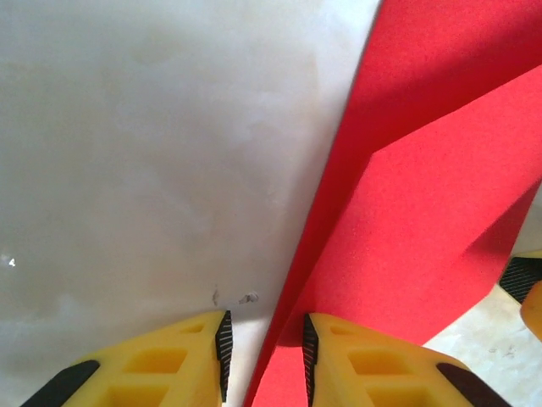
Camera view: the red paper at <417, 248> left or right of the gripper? Right
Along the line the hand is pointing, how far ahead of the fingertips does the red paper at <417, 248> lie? 1.9 cm
